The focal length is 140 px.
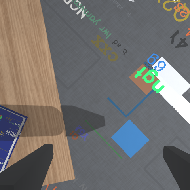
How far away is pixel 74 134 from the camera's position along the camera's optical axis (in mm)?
181

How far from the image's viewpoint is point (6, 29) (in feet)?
0.620

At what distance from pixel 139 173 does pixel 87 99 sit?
0.116 meters

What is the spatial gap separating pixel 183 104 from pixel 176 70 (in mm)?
45

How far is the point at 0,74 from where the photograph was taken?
0.188 metres

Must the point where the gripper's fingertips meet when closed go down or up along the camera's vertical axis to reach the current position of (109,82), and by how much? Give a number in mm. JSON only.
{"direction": "up", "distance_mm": 61}

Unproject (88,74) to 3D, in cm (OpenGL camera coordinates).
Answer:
(-0.8, 2.7, -18.2)

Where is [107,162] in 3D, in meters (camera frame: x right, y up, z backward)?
(0.017, -0.087, -0.177)

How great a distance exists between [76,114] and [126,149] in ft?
0.260

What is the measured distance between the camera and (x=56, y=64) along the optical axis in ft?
0.606

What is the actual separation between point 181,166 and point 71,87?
5.58 inches

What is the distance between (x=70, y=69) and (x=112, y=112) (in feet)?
0.260

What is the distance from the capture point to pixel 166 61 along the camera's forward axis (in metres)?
0.176

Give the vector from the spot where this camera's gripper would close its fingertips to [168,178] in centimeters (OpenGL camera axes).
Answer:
(8.2, -6.1, -6.0)

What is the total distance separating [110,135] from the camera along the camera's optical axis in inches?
7.00

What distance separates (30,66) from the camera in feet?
0.609

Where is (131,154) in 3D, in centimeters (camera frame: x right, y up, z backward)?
(4.7, -7.7, -17.5)

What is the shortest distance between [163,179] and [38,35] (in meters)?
0.248

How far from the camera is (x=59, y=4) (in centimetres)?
18.7

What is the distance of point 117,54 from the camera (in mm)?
180
